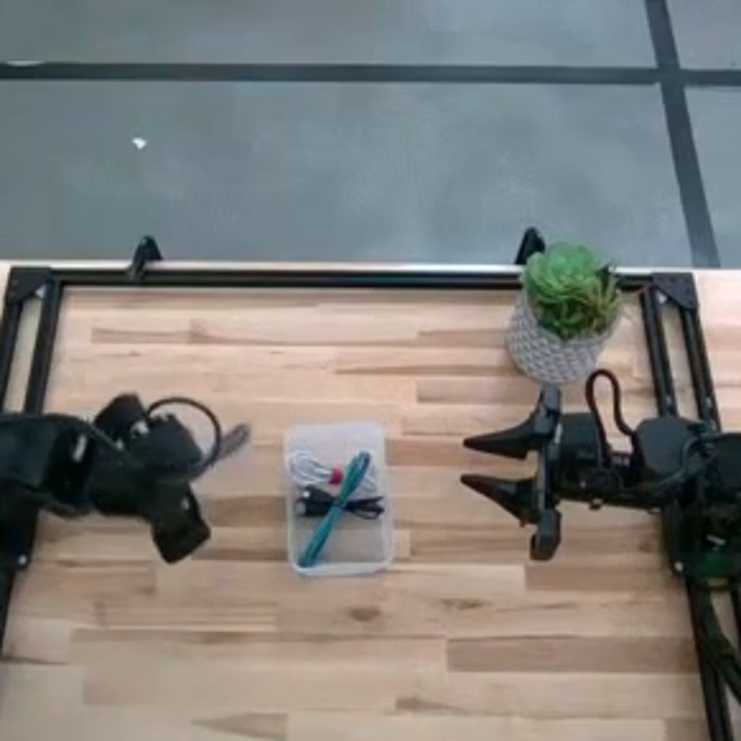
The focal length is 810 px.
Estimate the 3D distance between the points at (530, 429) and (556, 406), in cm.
3.9
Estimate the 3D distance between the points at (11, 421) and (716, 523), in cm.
75.7
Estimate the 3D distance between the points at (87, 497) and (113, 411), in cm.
17.3
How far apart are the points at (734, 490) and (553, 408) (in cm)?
18.7
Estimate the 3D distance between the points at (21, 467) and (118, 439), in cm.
17.8
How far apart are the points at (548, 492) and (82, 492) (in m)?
0.45
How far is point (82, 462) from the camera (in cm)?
75.0
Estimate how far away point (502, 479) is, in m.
0.81
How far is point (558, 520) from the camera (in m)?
0.77
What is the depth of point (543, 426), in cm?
83.6
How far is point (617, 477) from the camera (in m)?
0.80
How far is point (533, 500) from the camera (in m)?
0.80
